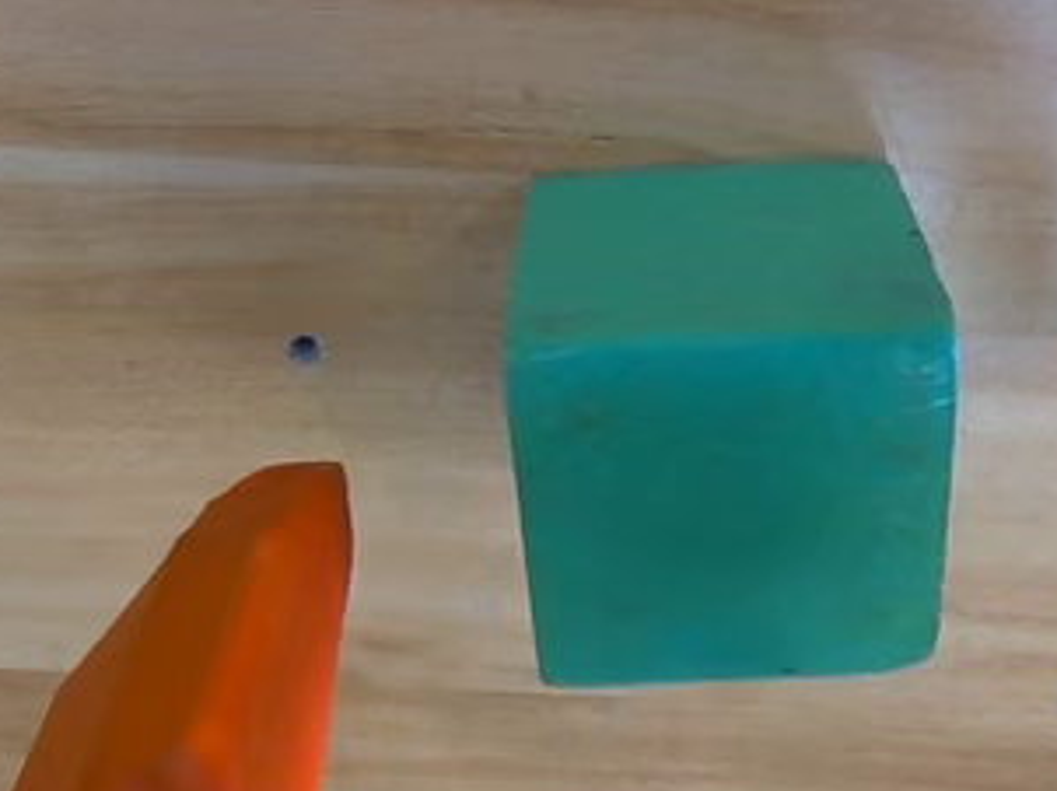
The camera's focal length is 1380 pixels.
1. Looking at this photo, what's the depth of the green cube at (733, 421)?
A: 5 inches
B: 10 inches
A: 5 inches
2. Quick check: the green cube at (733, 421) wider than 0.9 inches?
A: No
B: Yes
B: Yes
